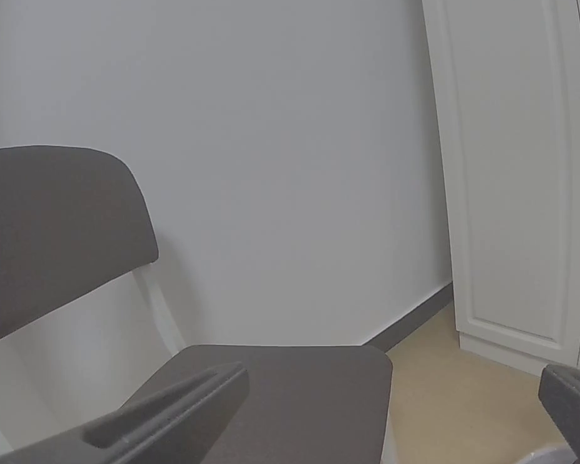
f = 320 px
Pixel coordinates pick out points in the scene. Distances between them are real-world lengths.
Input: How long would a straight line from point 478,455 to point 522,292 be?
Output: 17.0 inches.
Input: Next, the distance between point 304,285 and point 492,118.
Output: 25.5 inches.
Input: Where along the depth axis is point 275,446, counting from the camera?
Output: 12.6 inches.
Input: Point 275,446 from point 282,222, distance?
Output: 22.2 inches.
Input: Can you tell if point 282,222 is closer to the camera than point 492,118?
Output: No.
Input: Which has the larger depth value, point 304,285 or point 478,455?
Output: Point 304,285.
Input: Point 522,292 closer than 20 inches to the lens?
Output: No.
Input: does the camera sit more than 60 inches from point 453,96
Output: No.
